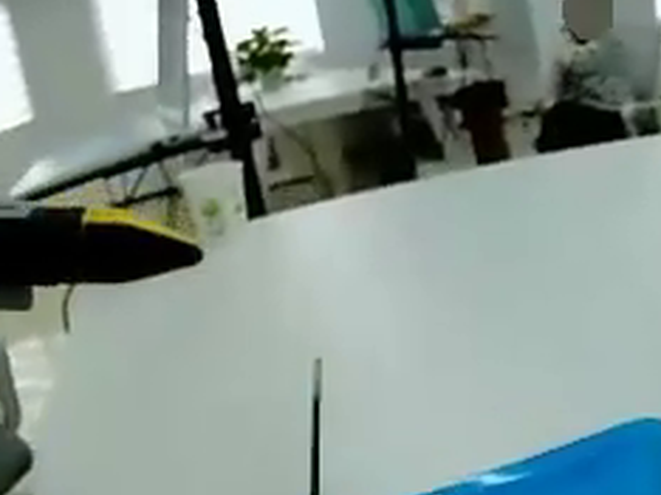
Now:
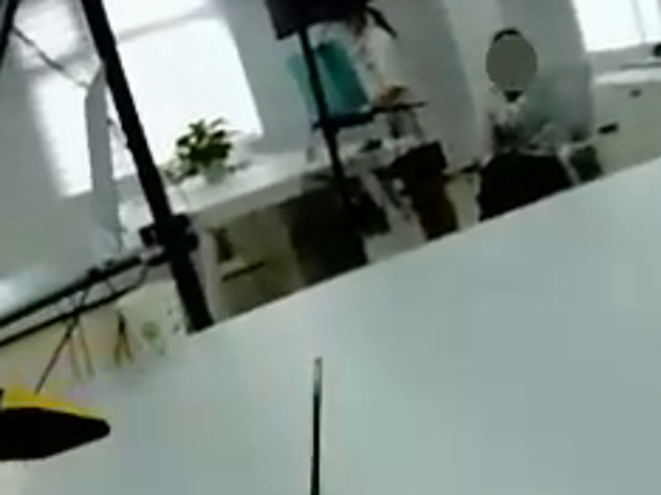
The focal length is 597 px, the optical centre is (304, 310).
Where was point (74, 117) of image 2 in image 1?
[140, 6]
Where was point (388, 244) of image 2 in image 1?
[444, 168]
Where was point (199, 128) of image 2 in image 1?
[261, 35]
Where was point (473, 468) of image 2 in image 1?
[548, 373]
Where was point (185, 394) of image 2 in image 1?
[241, 274]
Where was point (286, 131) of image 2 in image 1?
[349, 49]
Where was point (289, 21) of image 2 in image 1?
out of view
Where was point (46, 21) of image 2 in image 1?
out of view
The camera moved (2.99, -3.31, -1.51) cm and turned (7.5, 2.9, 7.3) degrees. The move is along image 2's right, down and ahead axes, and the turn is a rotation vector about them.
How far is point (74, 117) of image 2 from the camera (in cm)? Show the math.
Match in image 1: (140, 6)
Lens distortion: too large to triangulate
Estimated depth ~ 381.1 cm
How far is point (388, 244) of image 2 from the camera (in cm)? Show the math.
Match in image 1: (444, 168)
Lens distortion: small
With the camera's turn undone = (444, 168) rotated by (-7.5, -2.9, -7.3) degrees = (396, 235)
Shift in y = 235 - 244 = -9 px, too small to triangulate
Estimated depth ~ 243.4 cm
